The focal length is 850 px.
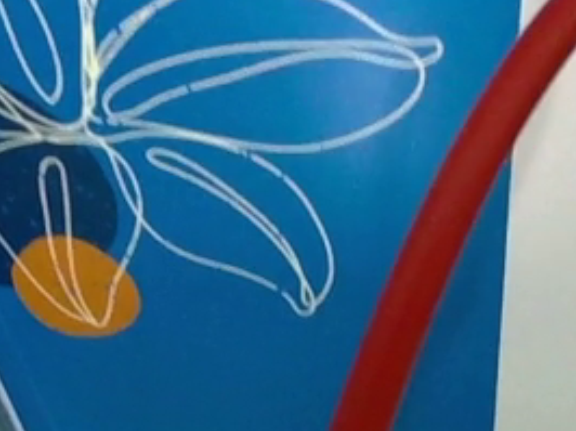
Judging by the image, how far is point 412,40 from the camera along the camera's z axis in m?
0.290

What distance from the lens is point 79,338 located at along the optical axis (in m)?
0.405

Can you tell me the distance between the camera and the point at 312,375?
1.292 feet

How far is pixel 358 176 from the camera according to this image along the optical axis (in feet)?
1.065

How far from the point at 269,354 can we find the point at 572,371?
13.3 centimetres

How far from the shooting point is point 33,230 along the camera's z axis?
368mm

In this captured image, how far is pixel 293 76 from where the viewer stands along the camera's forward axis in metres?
0.305

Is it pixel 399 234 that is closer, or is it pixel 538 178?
pixel 538 178

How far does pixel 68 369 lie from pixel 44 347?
1.7 cm

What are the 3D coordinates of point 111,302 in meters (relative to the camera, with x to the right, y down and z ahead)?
(-0.081, 0.040, 0.386)

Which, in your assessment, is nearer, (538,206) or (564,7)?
(564,7)

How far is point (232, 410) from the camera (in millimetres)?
419

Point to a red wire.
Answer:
(429, 280)

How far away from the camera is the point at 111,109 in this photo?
1.067ft

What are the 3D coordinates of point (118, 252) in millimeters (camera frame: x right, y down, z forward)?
(-74, 16, 368)

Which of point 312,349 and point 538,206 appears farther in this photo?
point 312,349

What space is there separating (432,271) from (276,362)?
1.129 feet

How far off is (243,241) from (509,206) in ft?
0.349
